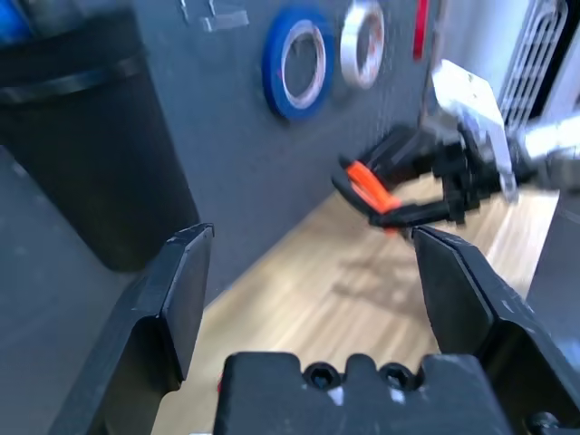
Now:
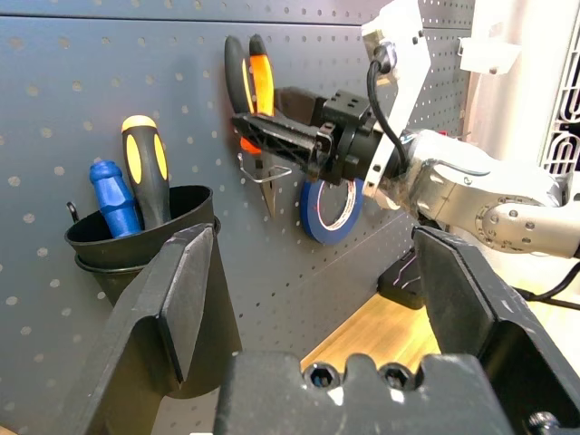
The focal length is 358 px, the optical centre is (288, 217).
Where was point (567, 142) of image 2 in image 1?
[552, 17]
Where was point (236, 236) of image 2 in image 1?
[185, 103]
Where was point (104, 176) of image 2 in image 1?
out of view
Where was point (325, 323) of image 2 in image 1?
[294, 212]
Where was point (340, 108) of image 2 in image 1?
out of view
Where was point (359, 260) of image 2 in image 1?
[328, 145]
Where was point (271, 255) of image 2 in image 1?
[230, 131]
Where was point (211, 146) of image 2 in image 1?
out of view
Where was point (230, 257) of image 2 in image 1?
[181, 130]
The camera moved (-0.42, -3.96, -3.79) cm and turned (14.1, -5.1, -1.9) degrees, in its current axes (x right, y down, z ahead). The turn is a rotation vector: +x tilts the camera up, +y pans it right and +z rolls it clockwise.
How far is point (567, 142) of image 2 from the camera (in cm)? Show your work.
Match in image 1: (552, 17)
Lens distortion: small
Corrected for the turn = (552, 17) rotated by (-14.1, 5.1, 1.9) degrees = (580, 120)
Parallax in y = 120 - 142 = -22 px
Pixels from centre = 120 - 217 = -97 px
Depth = (focal length · move down - pixels from centre · move ahead) / parallax = (358 · (-3.96) - (-97) · (-3.79)) / (-22) = (-1417.68 - 367.63) / (-22) = -1785.31 / (-22) = 81.2 cm
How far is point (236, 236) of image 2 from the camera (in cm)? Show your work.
Match in image 1: (185, 103)
Lens distortion: small
Corrected for the turn = (185, 103) rotated by (-14.1, 5.1, 1.9) degrees = (225, 193)
Parallax in y = 193 - 236 = -43 px
Pixels from centre = 193 - 217 = -24 px
Depth = (focal length · move down - pixels from centre · move ahead) / parallax = (358 · (-3.96) - (-24) · (-3.79)) / (-43) = (-1417.68 - 90.96) / (-43) = -1508.64 / (-43) = 35.1 cm
